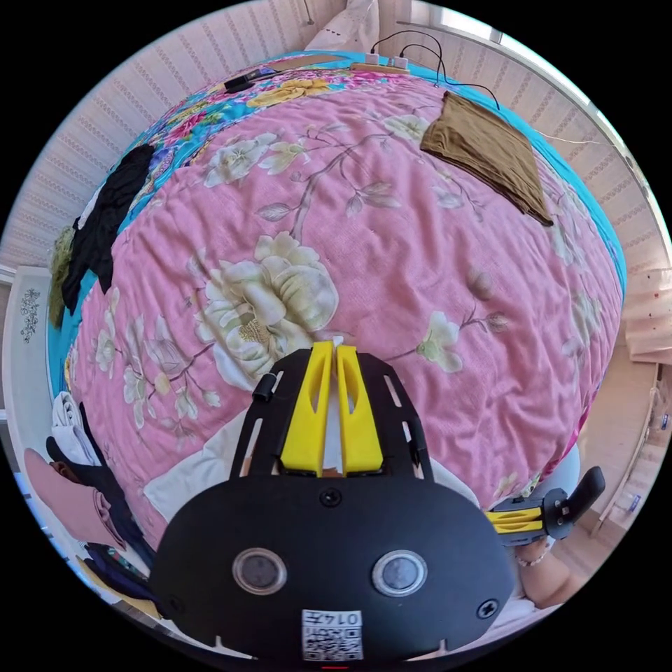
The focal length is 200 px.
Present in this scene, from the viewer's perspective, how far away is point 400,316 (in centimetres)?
15.4

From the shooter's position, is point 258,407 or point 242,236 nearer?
point 258,407

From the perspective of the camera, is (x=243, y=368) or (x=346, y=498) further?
(x=243, y=368)

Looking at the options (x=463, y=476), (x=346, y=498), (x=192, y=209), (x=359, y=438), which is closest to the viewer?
(x=346, y=498)

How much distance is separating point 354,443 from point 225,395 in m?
0.164

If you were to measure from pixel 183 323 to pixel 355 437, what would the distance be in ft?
0.709

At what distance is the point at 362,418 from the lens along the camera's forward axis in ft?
0.247

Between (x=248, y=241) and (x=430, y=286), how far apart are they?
7.04 inches

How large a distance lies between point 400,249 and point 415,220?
1.52 inches

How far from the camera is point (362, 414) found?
77 millimetres

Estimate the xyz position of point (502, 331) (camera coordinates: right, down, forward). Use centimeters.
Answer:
(15.4, -1.1, 14.6)

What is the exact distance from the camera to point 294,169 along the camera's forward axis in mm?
166

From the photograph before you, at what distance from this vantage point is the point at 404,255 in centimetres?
15.7

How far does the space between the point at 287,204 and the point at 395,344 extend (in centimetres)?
17.2

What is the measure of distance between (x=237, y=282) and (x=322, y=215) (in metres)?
0.105

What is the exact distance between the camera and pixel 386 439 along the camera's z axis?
0.067 metres

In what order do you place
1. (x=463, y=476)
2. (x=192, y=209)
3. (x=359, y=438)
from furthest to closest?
(x=192, y=209) > (x=463, y=476) > (x=359, y=438)

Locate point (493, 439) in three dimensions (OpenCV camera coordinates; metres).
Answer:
(0.154, 0.095, 0.145)

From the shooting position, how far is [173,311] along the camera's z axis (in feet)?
0.585

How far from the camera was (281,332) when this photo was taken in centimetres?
17.0

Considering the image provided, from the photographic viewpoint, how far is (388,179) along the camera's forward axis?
162mm

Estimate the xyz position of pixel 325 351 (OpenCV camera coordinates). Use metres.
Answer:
(-0.007, 0.005, 0.114)

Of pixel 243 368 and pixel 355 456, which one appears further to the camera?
pixel 243 368
